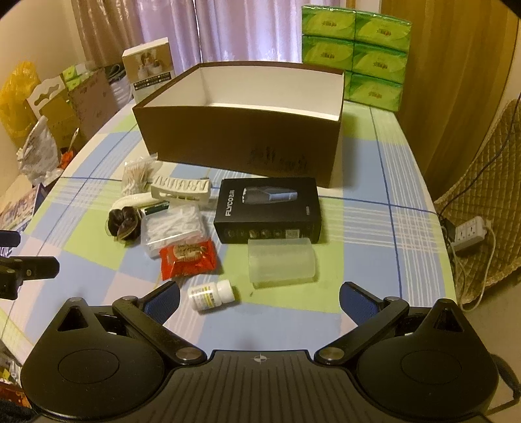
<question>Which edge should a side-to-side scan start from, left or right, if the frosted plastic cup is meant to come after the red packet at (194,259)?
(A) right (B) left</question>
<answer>B</answer>
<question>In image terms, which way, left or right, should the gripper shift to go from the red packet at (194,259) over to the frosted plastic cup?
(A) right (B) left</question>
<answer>A</answer>
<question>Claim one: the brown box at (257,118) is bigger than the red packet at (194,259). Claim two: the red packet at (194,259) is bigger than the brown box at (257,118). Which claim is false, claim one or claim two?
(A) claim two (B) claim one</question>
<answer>A</answer>
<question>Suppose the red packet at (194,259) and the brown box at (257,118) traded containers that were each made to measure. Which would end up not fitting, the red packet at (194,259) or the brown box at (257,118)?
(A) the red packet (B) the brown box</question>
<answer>B</answer>
